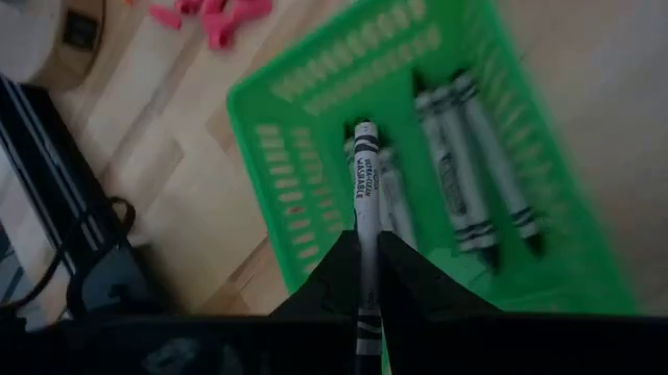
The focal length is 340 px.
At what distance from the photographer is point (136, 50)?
27.0 cm

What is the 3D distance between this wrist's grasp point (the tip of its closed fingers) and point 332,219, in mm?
74

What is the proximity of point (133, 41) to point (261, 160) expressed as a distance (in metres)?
0.203

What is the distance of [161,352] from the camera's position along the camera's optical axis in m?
0.035

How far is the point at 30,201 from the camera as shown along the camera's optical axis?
310 mm

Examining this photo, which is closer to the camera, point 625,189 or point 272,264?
point 625,189

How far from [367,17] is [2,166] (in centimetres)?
41.4

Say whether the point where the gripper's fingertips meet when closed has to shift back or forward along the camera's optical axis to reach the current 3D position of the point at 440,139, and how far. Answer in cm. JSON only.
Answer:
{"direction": "forward", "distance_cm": 5.2}

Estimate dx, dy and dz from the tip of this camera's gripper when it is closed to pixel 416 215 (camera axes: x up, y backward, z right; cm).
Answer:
(0.6, -6.4, 3.1)

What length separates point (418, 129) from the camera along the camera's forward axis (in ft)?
0.561

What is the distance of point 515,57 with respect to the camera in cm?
10.5

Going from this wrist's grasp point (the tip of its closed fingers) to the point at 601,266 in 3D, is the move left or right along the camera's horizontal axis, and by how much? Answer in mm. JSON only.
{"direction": "right", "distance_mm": 72}

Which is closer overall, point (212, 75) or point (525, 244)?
point (525, 244)

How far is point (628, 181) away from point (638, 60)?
4.9cm

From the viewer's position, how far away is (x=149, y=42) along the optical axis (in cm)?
26.2

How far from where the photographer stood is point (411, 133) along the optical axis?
173 mm

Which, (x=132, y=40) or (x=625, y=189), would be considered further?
(x=132, y=40)

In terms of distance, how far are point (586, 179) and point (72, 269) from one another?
1.230ft

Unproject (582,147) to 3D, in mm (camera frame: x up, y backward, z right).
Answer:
(19, -145, 107)

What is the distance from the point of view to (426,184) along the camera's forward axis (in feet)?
0.562

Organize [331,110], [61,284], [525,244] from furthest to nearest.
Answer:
[61,284] > [331,110] > [525,244]

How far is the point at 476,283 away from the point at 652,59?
0.117 meters

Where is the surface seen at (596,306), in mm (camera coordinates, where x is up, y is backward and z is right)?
(-41, -119, 93)

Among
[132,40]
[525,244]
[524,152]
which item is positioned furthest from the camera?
[132,40]

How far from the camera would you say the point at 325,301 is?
2.45 inches

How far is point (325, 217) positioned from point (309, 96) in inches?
2.47

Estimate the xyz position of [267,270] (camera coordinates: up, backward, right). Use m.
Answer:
(-0.053, -0.225, -0.046)
